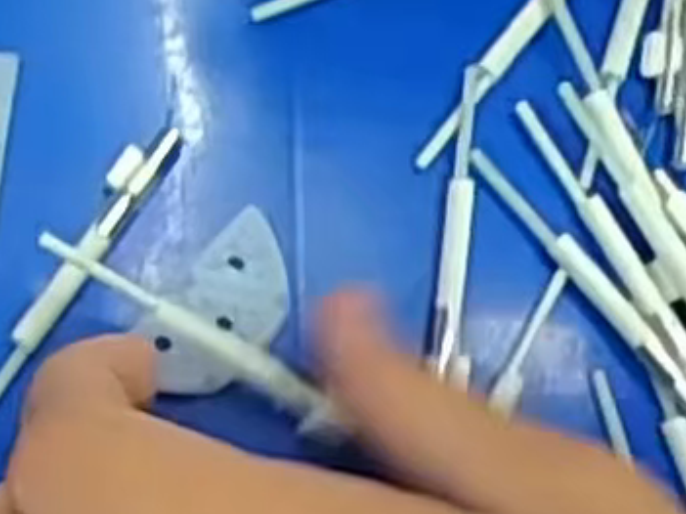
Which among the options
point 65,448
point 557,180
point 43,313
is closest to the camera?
point 65,448

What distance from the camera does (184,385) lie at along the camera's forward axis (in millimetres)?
240

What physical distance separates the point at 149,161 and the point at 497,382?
0.075 metres

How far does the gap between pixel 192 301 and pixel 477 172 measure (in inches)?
2.41

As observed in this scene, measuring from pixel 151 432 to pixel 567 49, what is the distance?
12.7 cm

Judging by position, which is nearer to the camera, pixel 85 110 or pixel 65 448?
pixel 65 448

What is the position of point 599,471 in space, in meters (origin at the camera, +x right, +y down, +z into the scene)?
(0.038, 0.032, 0.207)

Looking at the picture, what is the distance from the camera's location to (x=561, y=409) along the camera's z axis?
260 millimetres

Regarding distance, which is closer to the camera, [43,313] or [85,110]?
[43,313]

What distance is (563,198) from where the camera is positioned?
0.870 ft

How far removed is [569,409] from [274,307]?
60 mm

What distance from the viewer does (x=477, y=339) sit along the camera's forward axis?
254 mm

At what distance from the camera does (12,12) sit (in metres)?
0.279

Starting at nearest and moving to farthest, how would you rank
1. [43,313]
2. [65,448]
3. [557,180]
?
[65,448] < [43,313] < [557,180]

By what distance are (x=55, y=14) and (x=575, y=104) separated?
4.15 inches

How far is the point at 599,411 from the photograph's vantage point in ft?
0.852

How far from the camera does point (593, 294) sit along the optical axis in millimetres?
260

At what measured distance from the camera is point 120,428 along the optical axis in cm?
18.8

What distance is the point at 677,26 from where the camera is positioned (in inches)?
10.96

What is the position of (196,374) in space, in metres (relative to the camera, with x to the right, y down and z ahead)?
(-0.026, 0.021, 0.241)

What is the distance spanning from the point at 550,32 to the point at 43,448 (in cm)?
13.8

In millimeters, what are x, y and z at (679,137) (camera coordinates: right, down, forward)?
(65, -23, 275)
